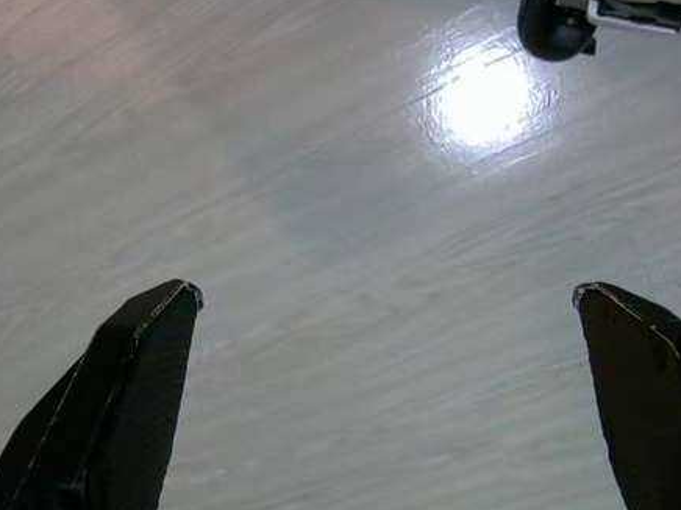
<question>Depth to the surface at (144, 248), please. Round it. Don't use digits.</question>
<answer>Sixty-nine centimetres</answer>
<question>In the actual world, the surface at (433, 102) is how far from the surface at (80, 423)? Round it. Don't use digits.</question>
<answer>Fifty-five centimetres</answer>
<question>What is the distance between the camera and the surface at (433, 102)? Round it. Don't use digits.</question>
<answer>Fifty-eight centimetres</answer>
<question>In this photo, does the surface at (425, 69) lie less than 120 centimetres from the point the shot was taken from? Write 1 for yes and 0 for no.</question>
<answer>1</answer>
<question>the depth at the surface at (589, 156)? Round it. Don't use digits.</question>
<answer>Fifty-nine centimetres</answer>
